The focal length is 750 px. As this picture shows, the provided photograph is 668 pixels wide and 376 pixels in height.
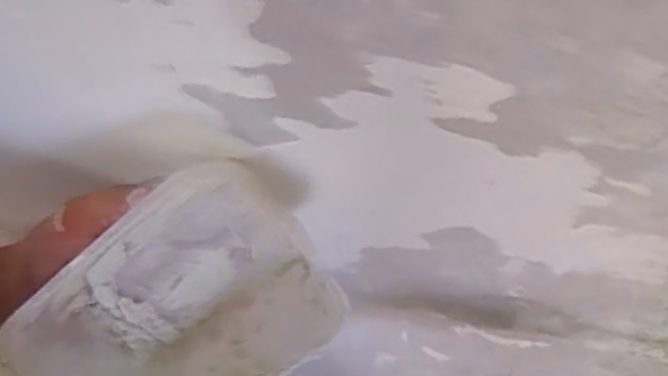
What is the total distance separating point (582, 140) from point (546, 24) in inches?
3.32

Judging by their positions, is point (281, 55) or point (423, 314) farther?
point (423, 314)

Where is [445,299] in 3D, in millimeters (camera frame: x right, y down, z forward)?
(86, 87, 579)

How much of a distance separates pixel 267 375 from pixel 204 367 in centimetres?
6.0

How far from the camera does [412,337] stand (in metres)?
0.693

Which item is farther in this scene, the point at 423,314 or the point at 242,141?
the point at 423,314

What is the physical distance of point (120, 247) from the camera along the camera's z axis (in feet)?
1.450

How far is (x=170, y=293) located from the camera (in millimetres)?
454

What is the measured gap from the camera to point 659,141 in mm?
325

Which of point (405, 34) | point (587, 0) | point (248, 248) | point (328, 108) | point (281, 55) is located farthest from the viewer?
point (248, 248)

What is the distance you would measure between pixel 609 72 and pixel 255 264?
9.29 inches

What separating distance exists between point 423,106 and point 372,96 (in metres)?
0.023

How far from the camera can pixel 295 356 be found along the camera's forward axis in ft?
1.277

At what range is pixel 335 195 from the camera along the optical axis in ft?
1.424

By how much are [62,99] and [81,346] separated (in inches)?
5.76

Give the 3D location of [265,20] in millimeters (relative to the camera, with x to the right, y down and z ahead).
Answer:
(-27, -66, 297)

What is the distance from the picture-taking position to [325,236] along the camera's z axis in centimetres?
49.8

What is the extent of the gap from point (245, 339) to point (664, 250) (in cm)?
24.1

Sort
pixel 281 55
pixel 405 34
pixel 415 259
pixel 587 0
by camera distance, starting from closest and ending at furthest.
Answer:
pixel 587 0 < pixel 405 34 < pixel 281 55 < pixel 415 259

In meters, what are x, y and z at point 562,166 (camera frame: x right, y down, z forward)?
(0.108, -0.010, 0.360)

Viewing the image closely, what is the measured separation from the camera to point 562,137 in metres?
0.336

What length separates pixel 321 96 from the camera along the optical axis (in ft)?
1.117
